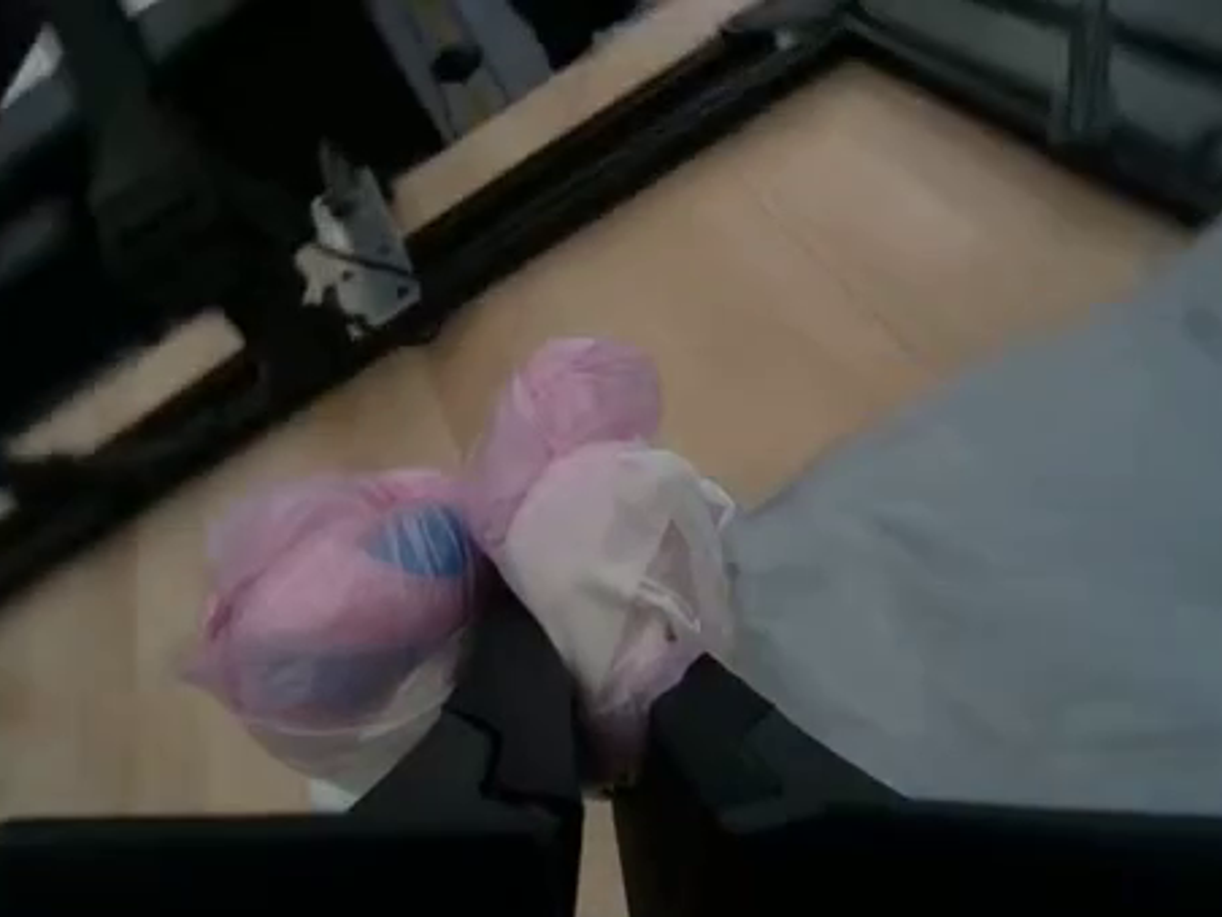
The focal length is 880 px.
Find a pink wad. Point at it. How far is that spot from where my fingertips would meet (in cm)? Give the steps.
Where the fingertips would meet: at (579, 640), depth ≈ 10.9 cm
Pink wad: at (596, 512), depth ≈ 9.2 cm
Ahead = object depth - fingertip depth = 9.2 - 10.9 = -1.7 cm
Right of the fingertips ≈ 0.0 cm
Down from the fingertips ≈ -1.6 cm
Straight-line distance = √(ahead² + right² + down²) = √((-1.7)² + 0.0² + (-1.6)²) = 2.3 cm
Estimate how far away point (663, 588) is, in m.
0.09
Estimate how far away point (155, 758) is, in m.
0.44
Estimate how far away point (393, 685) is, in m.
0.11
